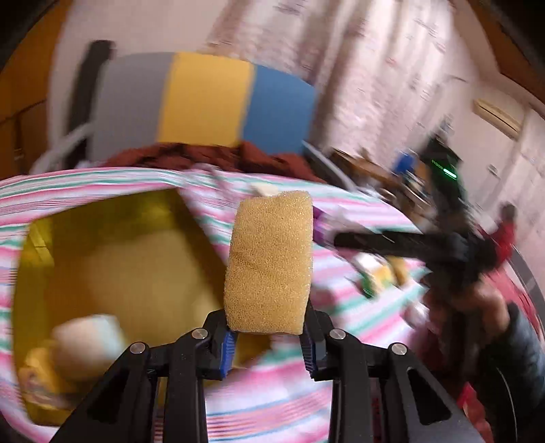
teleop here, will the yellow sponge near (271, 262) fit between the pads at 1 cm open?
No
What's the end-to-end length of the yellow sponge near (271, 262) (cm)? Roughly is fine. Just the number.
6
distance from camera to the yellow box near (112, 259) (cm)? Roughly is fine. Just the number.
23
